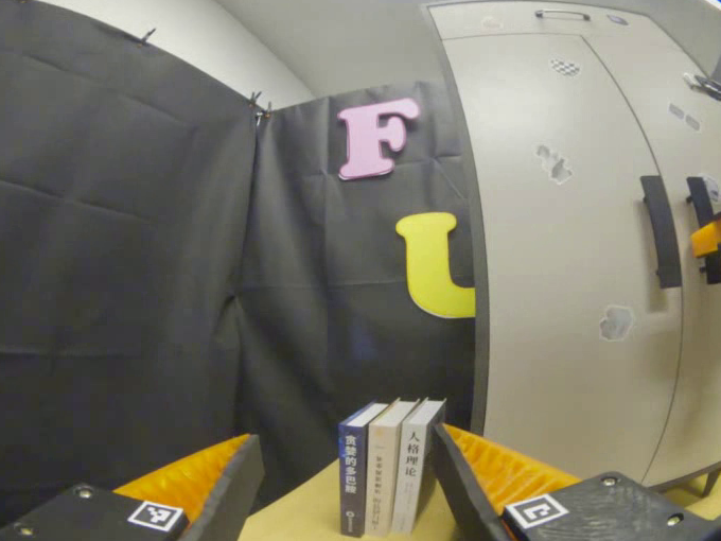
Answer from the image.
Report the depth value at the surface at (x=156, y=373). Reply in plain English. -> I'd say 29.0in.
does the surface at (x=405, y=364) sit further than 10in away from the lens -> yes
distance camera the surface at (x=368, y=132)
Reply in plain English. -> Its depth is about 42.5in.
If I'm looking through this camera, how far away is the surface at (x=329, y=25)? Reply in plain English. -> Maybe 74.1in.
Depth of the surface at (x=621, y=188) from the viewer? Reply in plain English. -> Looks like 12.7in.
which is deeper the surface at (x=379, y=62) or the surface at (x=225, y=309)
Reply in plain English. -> The more distant is the surface at (x=379, y=62).
